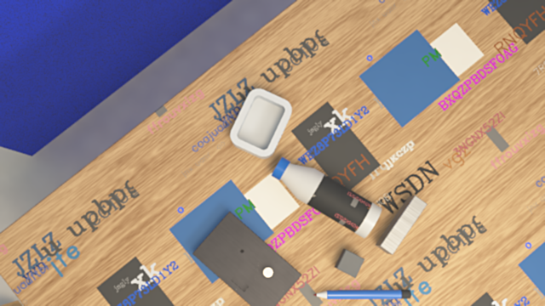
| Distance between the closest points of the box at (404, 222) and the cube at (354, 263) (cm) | 2.5 |
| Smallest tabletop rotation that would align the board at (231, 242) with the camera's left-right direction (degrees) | 41 |
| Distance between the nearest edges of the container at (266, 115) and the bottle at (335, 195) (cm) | 1.4 |
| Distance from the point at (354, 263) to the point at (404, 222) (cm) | 8.5 |
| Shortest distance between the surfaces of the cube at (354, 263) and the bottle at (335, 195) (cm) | 2.4 |
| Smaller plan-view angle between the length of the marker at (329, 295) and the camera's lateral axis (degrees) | 0 |
